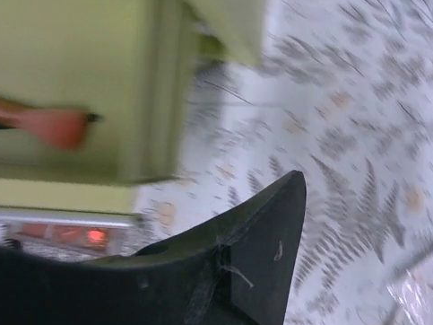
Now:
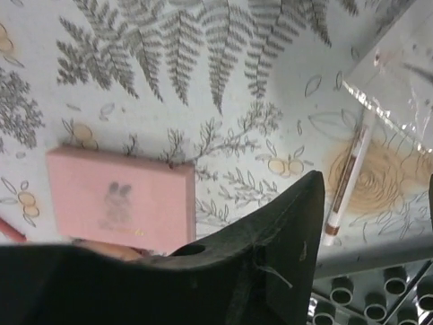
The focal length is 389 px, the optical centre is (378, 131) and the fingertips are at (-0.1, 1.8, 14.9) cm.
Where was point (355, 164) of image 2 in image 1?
out of view
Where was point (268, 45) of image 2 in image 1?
[344, 255]
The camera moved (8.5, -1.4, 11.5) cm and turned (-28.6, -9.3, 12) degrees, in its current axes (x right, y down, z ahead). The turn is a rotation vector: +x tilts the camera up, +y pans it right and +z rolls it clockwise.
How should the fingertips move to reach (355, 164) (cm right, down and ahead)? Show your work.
Same point in image 1: out of view, so can't triangulate
Depth by eye ≈ 20.6 cm
Right of the camera = (x - centre x) · depth / focal length = (355 - 378) · 20.6 / 389 = -1.2 cm
Down from the camera = (y - centre y) · depth / focal length = (164 - 131) · 20.6 / 389 = 1.7 cm
Offset = (right, down, depth) - fingertips = (-1.2, 1.7, 20.6) - (-0.1, 1.8, 14.9) = (-1.1, -0.1, 5.7) cm
Between the fingers? no
